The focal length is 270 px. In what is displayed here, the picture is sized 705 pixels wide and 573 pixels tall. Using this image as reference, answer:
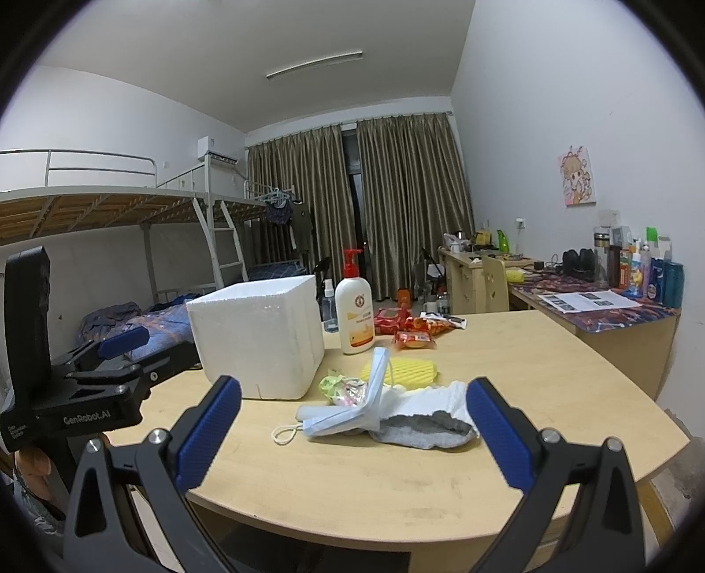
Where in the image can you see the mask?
[352, 410]

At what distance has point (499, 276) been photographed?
0.963 metres

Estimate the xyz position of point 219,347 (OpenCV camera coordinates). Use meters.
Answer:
(-0.202, 0.071, 0.368)

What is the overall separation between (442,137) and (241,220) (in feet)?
10.591

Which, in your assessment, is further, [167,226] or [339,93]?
[339,93]

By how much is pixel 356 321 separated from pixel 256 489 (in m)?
0.354

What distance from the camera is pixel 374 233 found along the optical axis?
148.92 inches

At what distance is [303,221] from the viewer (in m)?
3.731

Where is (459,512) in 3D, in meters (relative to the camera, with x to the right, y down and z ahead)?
(0.091, 0.181, 0.163)

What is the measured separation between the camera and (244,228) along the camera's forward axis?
4.020 meters

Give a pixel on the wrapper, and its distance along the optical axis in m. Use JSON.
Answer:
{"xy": [333, 383], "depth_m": 0.342}

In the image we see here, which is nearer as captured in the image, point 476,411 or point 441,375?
point 476,411

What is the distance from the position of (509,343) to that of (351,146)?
159.83 inches

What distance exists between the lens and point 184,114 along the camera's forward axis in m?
2.421

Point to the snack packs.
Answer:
(412, 329)

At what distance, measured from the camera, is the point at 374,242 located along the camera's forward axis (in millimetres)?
3806

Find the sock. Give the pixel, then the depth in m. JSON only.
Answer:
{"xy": [434, 423], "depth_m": 0.279}

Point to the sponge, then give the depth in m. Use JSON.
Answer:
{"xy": [407, 370], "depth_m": 0.380}

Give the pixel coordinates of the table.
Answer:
(506, 388)

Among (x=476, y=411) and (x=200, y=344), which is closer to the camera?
(x=476, y=411)

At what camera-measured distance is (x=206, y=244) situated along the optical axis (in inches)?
123.55

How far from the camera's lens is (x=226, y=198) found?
2.163 meters

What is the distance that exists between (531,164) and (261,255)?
156.37 inches
